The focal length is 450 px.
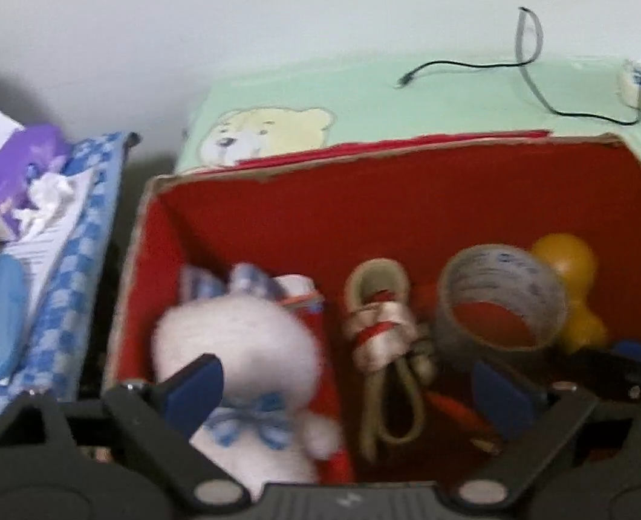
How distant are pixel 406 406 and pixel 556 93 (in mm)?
476

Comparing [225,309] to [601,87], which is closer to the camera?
[225,309]

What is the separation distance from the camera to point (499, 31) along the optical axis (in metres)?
0.537

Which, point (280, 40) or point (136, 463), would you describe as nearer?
point (136, 463)

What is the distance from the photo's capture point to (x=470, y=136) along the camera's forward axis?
0.238 metres

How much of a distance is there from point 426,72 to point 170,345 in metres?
0.503

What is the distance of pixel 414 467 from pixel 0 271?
1.348 ft

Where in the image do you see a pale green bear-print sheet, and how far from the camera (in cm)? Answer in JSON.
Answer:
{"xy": [399, 104], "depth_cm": 49.9}

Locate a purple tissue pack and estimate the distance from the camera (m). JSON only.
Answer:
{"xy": [17, 176], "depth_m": 0.425}

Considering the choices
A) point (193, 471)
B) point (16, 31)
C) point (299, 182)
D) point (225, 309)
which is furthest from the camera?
point (16, 31)

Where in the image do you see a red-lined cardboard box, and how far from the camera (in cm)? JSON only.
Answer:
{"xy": [399, 208], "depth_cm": 26.5}

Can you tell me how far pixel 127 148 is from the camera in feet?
1.774

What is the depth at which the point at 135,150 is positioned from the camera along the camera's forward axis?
0.670 meters

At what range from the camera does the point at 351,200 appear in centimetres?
25.8

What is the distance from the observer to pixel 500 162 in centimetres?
24.4

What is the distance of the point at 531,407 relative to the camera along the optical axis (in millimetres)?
95

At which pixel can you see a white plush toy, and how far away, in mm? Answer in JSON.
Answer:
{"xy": [243, 351], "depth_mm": 185}

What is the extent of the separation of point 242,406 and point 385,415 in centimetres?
8.5

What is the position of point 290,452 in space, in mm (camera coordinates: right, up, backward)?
(-14, -83, -182)

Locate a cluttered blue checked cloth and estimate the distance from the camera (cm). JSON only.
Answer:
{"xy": [79, 297], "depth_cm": 38.3}

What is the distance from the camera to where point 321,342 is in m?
0.256

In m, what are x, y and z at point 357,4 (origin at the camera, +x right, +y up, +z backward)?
(0.043, 0.331, -0.515)
